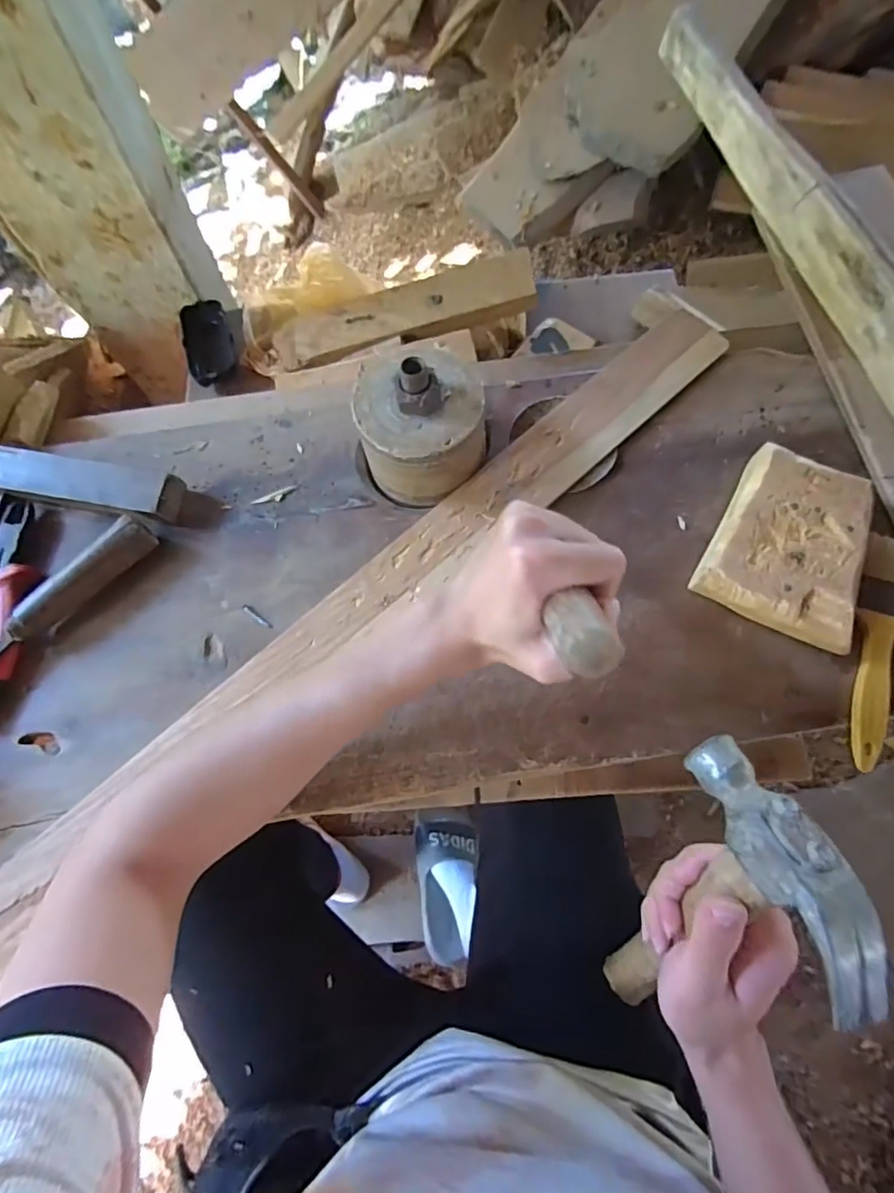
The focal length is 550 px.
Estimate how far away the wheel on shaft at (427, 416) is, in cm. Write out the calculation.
Endpoints: (421, 346), (421, 507)
True span: about 12.8 cm
Apparent span = 507 - 346 = 161 px
Depth = focal length * true span / apparent span = 550 * 12.8 / 161 = 43.7 cm
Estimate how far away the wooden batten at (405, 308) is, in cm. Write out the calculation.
Endpoints: (279, 358), (532, 275)
True span: about 29.3 cm
Apparent span = sqrt((532 - 279)^2 + (358 - 275)^2) = 266 px
Depth = focal length * true span / apparent span = 550 * 29.3 / 266 = 60.6 cm
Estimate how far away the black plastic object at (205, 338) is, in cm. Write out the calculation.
Endpoints: (198, 300), (218, 383)
True span: about 10.0 cm
Apparent span = sqrt((218 - 198)^2 + (383 - 300)^2) = 85 px
Depth = focal length * true span / apparent span = 550 * 10.0 / 85 = 64.7 cm
